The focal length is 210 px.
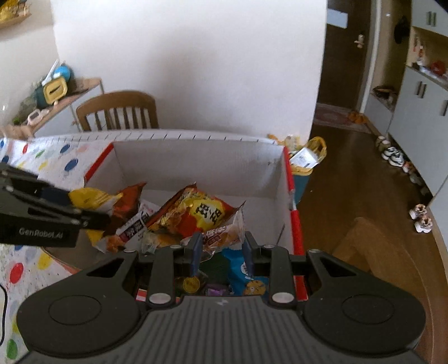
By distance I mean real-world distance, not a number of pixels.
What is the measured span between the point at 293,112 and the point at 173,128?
72.6 cm

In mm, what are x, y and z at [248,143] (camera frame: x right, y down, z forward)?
(36, -60, 283)

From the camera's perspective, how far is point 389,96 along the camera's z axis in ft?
5.16

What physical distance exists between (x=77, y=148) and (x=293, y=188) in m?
0.59

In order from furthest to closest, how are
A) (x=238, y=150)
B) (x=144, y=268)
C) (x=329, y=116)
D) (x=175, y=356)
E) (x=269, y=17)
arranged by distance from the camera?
(x=329, y=116) → (x=269, y=17) → (x=238, y=150) → (x=144, y=268) → (x=175, y=356)

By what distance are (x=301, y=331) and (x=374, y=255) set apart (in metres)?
0.32

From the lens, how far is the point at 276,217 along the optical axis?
0.997ft

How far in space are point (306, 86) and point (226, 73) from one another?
425mm

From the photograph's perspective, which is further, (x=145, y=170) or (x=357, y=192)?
(x=357, y=192)

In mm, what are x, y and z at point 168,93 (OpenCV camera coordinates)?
(-308, -533, 1082)

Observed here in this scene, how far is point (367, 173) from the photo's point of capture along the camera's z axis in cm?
148.9

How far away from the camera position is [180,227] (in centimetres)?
25.6

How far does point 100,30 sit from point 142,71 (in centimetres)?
40.7

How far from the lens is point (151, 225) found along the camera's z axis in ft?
0.86

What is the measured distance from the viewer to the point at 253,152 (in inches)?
11.48

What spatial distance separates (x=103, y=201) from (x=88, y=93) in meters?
1.15

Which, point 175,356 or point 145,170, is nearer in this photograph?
point 175,356

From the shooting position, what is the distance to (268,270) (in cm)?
9.2

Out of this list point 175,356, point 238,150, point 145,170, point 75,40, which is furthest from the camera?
point 75,40

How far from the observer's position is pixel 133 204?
285mm

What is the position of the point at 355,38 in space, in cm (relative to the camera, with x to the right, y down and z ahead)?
(162.3, -181.3, 166.7)

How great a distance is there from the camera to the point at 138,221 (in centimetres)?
26.1
